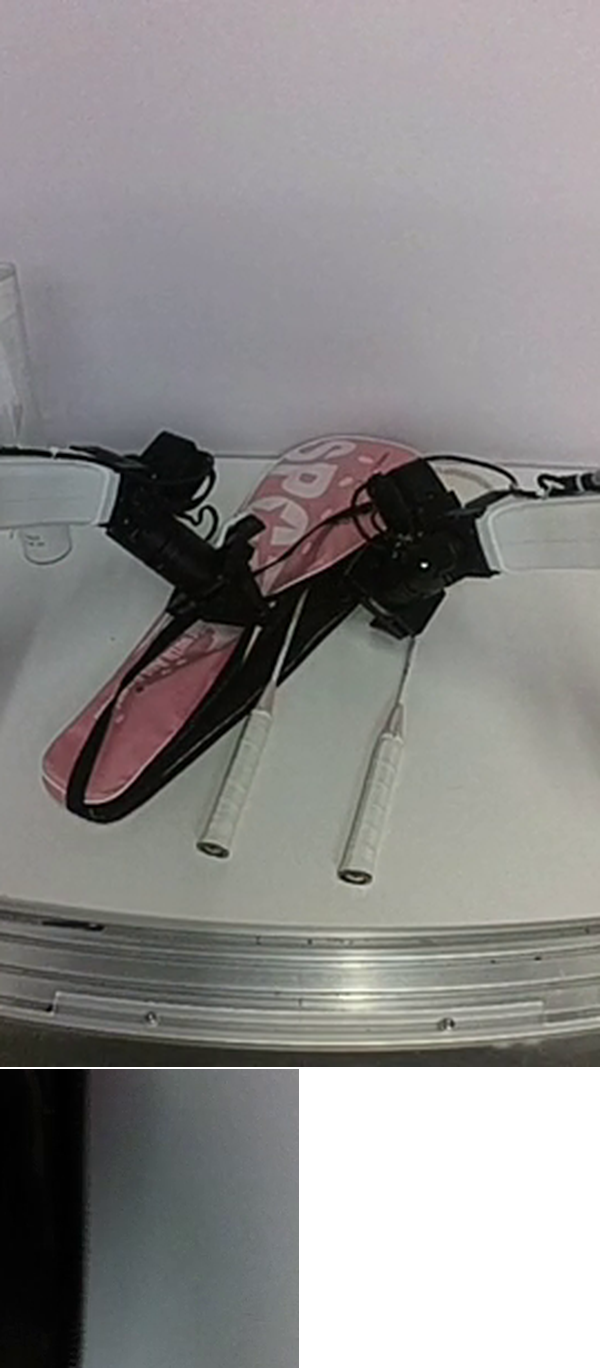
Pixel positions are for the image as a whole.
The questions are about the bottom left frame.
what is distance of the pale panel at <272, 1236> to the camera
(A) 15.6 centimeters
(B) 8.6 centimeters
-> (B)
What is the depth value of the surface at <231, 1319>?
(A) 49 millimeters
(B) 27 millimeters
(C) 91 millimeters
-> (C)
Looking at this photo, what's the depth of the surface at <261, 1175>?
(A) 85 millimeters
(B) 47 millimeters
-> (A)
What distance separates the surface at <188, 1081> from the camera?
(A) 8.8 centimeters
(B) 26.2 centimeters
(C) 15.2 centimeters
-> (A)
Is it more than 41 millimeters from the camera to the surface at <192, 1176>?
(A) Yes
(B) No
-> (A)
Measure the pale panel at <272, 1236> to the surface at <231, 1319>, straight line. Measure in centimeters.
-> 1.7 centimeters
